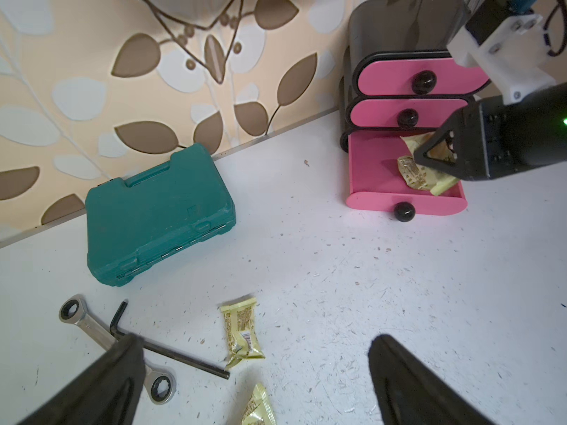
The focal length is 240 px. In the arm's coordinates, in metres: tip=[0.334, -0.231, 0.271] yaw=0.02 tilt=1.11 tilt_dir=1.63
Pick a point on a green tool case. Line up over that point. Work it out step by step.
Green tool case: pixel (164, 210)
Going straight down, the gripper lands at: (278, 383)
Error right in the picture ≈ -0.179 m
Error up in the picture ≈ 0.227 m
Picture right, in the arm's axes = (cos(yaw), sin(yaw)) = (cos(0.02), sin(0.02)) = (1.000, 0.020)
Picture up, in the arm's axes = (-sin(yaw), cos(yaw)) = (-0.020, 1.000)
Move = error right * picture right + error up * picture up = -0.179 * (1.000, 0.020) + 0.227 * (-0.020, 1.000) = (-0.184, 0.223) m
Target = tip + move = (0.334, -0.231) + (-0.184, 0.223) = (0.150, -0.008) m
Distance to move = sqrt((-0.184)^2 + 0.223^2) = 0.289 m
Lined up already (within 0.02 m)? 0.289 >= 0.02, so no
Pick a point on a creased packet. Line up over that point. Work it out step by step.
Creased packet: pixel (239, 313)
Going straight down, the gripper lands at: (278, 383)
Error right in the picture ≈ -0.050 m
Error up in the picture ≈ 0.076 m
Picture right, in the arm's axes = (cos(yaw), sin(yaw)) = (cos(0.02), sin(0.02)) = (1.000, 0.020)
Picture up, in the arm's axes = (-sin(yaw), cos(yaw)) = (-0.020, 1.000)
Move = error right * picture right + error up * picture up = -0.050 * (1.000, 0.020) + 0.076 * (-0.020, 1.000) = (-0.052, 0.075) m
Target = tip + move = (0.334, -0.231) + (-0.052, 0.075) = (0.282, -0.156) m
Distance to move = sqrt((-0.052)^2 + 0.075^2) = 0.091 m
Lined up already (within 0.02 m)? 0.091 >= 0.02, so no
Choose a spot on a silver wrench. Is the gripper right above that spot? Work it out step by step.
Silver wrench: pixel (74, 313)
Going straight down, the gripper lands at: (278, 383)
Error right in the picture ≈ -0.313 m
Error up in the picture ≈ 0.087 m
Picture right, in the arm's axes = (cos(yaw), sin(yaw)) = (cos(0.02), sin(0.02)) = (1.000, 0.020)
Picture up, in the arm's axes = (-sin(yaw), cos(yaw)) = (-0.020, 1.000)
Move = error right * picture right + error up * picture up = -0.313 * (1.000, 0.020) + 0.087 * (-0.020, 1.000) = (-0.315, 0.081) m
Target = tip + move = (0.334, -0.231) + (-0.315, 0.081) = (0.019, -0.150) m
Distance to move = sqrt((-0.315)^2 + 0.081^2) = 0.325 m
Lined up (within 0.02 m)? 0.325 >= 0.02, so no
